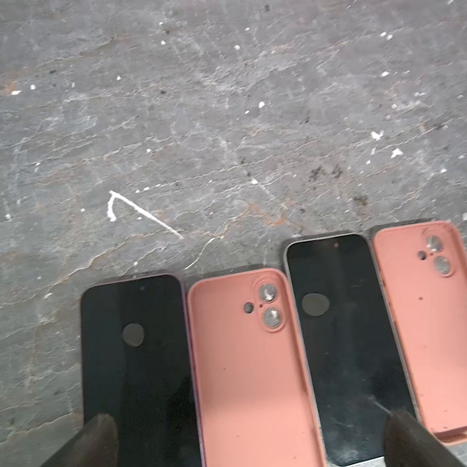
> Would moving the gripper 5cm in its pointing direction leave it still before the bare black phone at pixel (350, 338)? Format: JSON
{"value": true}
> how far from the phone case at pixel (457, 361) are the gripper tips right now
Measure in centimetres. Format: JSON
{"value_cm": 21.0}
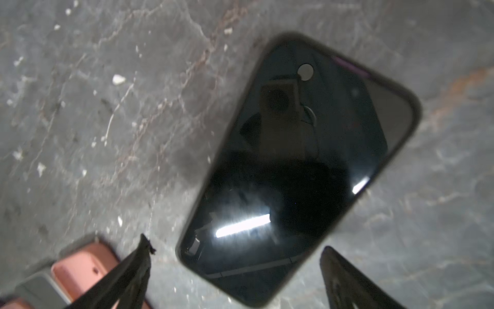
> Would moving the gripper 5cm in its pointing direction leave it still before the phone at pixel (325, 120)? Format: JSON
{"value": false}
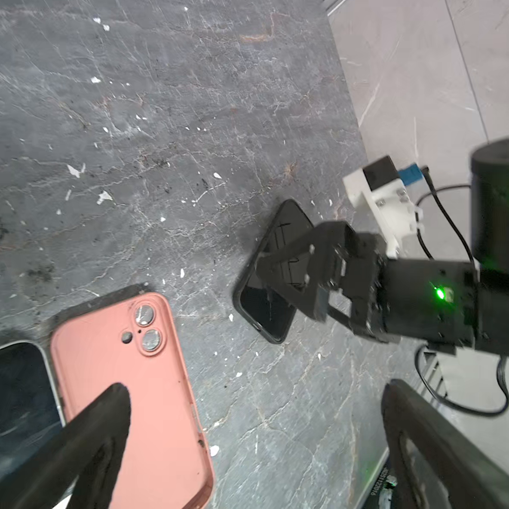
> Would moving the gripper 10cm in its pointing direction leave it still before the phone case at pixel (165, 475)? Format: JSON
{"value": false}
